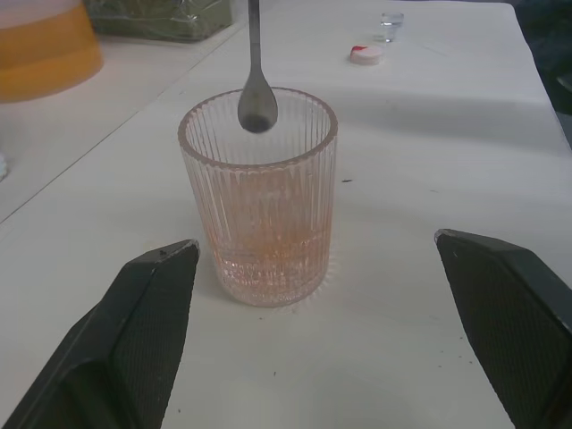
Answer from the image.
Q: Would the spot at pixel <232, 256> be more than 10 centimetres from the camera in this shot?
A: Yes
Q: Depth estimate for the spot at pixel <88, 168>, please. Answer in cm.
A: 29.2 centimetres
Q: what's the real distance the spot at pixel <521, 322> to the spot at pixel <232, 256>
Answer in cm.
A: 12.7 centimetres
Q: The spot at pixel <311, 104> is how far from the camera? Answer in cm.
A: 16.9 centimetres
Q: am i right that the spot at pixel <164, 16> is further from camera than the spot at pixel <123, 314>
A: Yes
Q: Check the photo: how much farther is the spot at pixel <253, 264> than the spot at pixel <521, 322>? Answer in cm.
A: 10.7 centimetres
